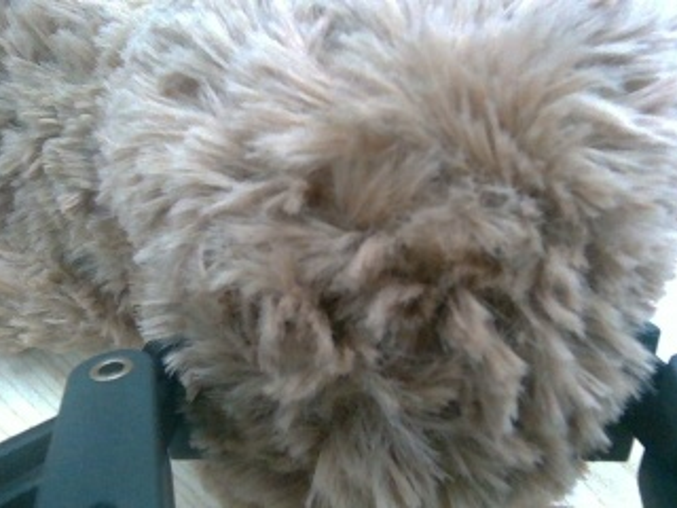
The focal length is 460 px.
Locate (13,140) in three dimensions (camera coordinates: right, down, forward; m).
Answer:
(-0.072, -0.025, 0.102)

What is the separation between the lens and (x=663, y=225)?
2.50 inches

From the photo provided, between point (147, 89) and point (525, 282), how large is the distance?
6.9cm

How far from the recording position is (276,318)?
0.07 m

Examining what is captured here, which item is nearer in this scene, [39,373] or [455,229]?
[455,229]

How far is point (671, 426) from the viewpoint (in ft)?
0.22

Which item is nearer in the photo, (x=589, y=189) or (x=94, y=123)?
(x=589, y=189)

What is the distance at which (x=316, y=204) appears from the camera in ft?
0.22

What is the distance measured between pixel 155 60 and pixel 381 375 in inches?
2.55

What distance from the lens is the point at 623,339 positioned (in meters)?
0.07

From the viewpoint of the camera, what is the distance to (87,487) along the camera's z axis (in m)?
0.05

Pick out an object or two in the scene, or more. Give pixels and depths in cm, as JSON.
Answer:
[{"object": "brown plush toy", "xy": [403, 231], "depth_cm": 6.5}]

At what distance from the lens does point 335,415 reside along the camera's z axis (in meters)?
0.07

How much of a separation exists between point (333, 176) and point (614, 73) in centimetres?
4.2

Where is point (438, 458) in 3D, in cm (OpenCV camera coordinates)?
(1.5, 3.0, 6.7)

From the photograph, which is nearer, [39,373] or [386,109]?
[386,109]

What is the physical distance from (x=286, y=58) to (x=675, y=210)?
0.06 metres

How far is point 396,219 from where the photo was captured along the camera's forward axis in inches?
2.57
